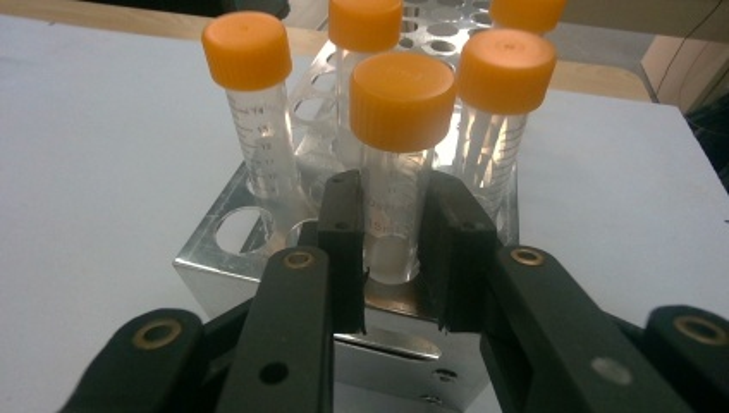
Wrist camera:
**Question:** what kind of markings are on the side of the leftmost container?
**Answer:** it has printed graduation lines with small numbers.

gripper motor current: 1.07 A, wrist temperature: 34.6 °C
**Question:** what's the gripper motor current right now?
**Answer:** 1.07 A

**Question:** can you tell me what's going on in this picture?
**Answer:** a black gripper has its jaws around a clear plastic tube with an orange cap, with more tubes like it standing in a shiny metal rack on a white surface.

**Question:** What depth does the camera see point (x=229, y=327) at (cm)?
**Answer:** 6.8 centimeters

